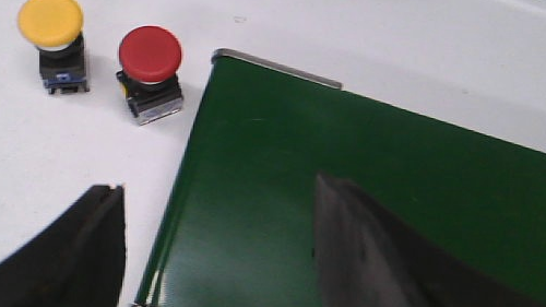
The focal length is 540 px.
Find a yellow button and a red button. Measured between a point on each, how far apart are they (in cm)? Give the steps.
Yellow button: at (50, 19), depth ≈ 32.5 cm
Red button: at (150, 51), depth ≈ 32.2 cm
Gap across the image ≈ 6.3 cm
Depth gap = 32.5 − 32.2 = 0.3 cm
Distance = √(gap across the image² + depth gap²) = √(6.3² + 0.3²) = 6.3 cm
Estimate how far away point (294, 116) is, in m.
0.319
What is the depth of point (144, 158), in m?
0.370
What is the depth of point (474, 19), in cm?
44.7
